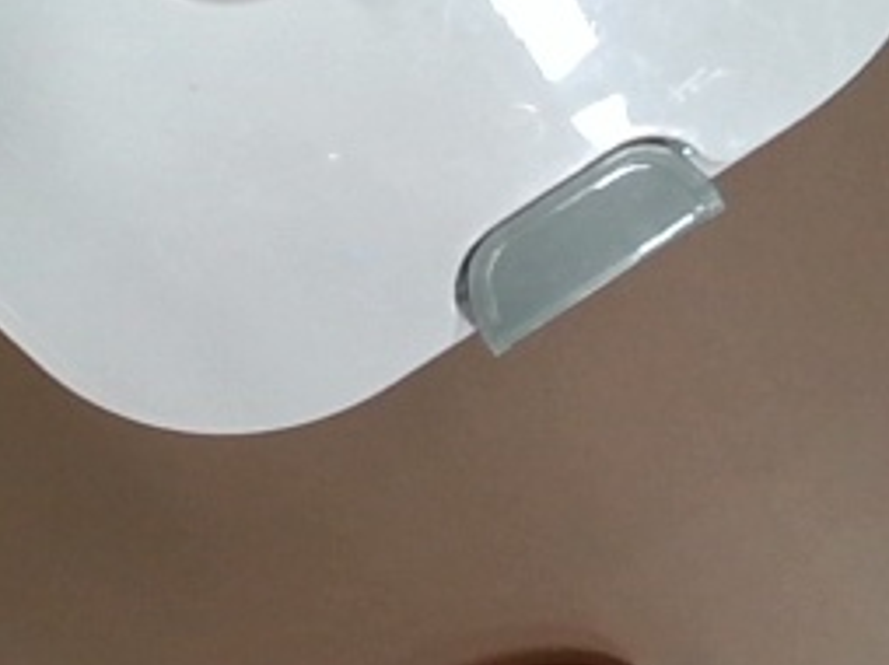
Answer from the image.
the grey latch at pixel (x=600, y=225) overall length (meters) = 0.061
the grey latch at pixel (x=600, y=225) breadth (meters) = 0.026
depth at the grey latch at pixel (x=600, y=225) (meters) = 0.311
